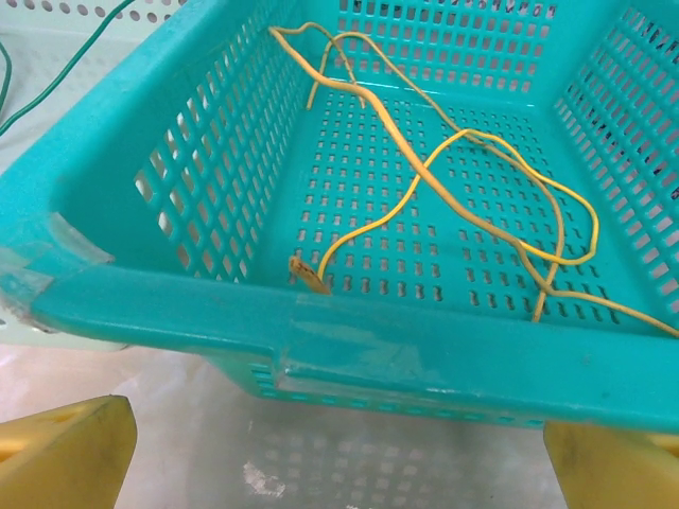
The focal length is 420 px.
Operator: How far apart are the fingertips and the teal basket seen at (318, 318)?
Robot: 3.7 centimetres.
